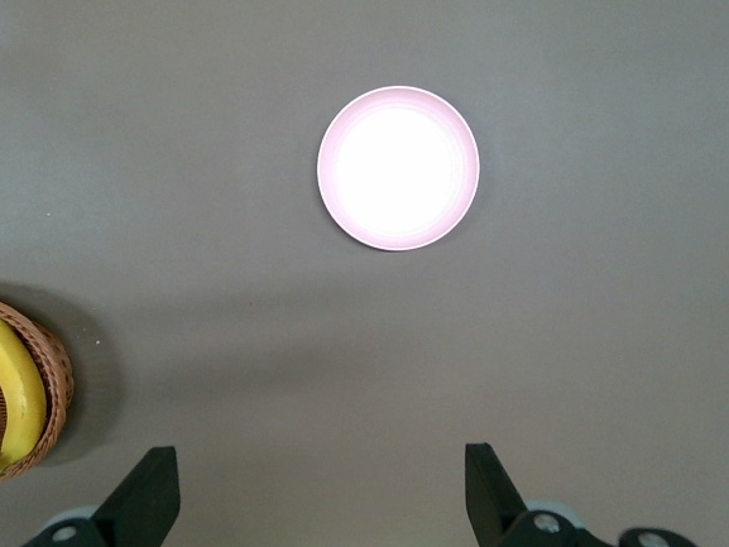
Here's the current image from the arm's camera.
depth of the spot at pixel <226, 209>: 24.7 in
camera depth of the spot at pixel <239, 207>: 24.7 in
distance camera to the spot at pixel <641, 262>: 25.0 in
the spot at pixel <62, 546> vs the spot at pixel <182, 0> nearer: the spot at pixel <62, 546>
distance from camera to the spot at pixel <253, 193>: 24.6 in
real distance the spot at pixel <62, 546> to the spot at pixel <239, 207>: 21.9 in
